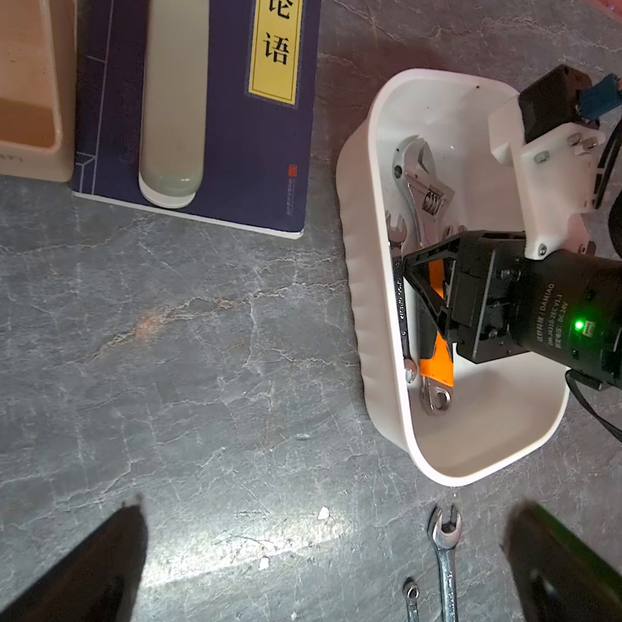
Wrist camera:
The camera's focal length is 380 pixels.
The along-axis distance from the fingertips to the white box at x=363, y=323 works out to seventeen centimetres.
Measured against the claw, the white box at x=363, y=323 lies right.
